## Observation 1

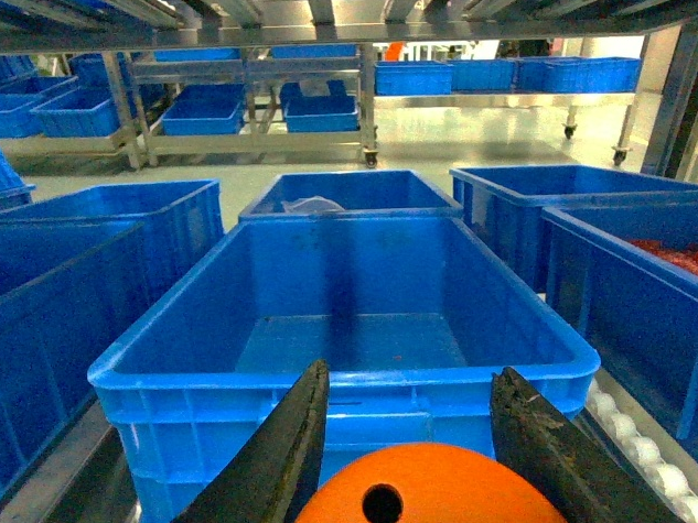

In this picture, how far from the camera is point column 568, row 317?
Roughly 26 inches from the viewpoint.
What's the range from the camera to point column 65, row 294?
I'd say 20 inches.
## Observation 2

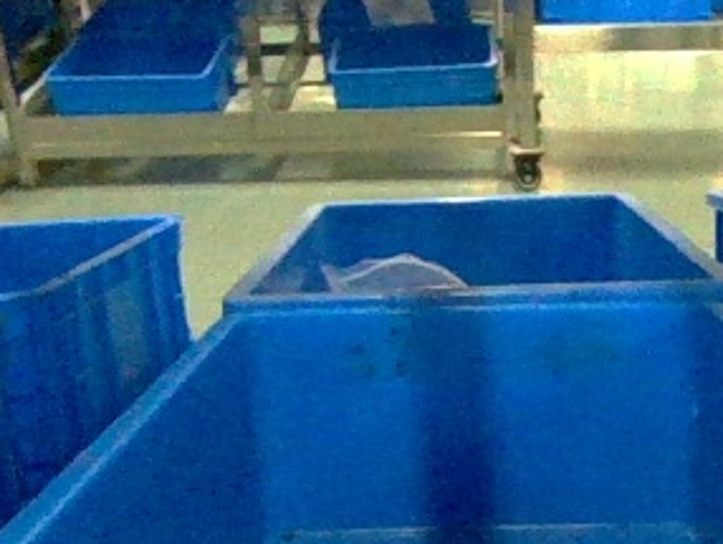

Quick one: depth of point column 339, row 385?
The camera is 27 inches from point column 339, row 385.
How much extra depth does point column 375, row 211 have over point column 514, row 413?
Roughly 17 inches.
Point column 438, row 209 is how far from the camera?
That's 44 inches.
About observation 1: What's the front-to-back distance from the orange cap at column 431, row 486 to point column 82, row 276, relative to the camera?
Looks like 19 inches.
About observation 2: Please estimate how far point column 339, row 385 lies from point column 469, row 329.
The distance is about 4 inches.
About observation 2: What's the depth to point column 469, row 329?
Roughly 27 inches.
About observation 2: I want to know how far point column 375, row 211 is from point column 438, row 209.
3 inches
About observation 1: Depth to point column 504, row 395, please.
I'd say 3 inches.
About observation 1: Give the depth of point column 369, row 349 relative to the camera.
It's roughly 24 inches from the lens.
